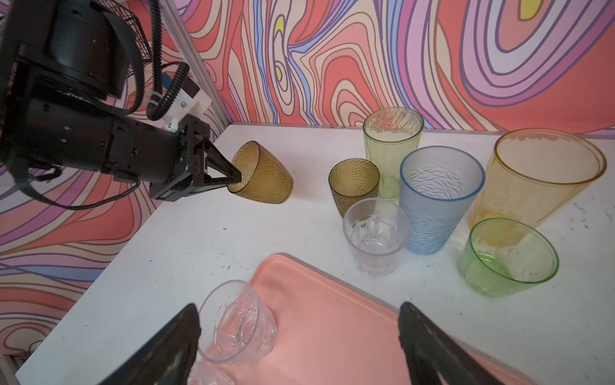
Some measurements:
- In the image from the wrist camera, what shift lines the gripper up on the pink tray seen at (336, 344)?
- Right 0.06 m, down 0.21 m
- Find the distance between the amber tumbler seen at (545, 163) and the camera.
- 0.25 m
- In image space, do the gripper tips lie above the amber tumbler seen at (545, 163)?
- No
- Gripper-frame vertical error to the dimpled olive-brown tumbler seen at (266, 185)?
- Down 0.04 m
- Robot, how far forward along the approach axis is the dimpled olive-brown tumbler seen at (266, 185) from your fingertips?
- 0.20 m
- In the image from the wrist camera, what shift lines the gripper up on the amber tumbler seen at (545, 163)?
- Right 0.30 m, up 0.00 m
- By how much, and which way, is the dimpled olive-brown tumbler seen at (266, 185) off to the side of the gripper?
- Left 0.04 m
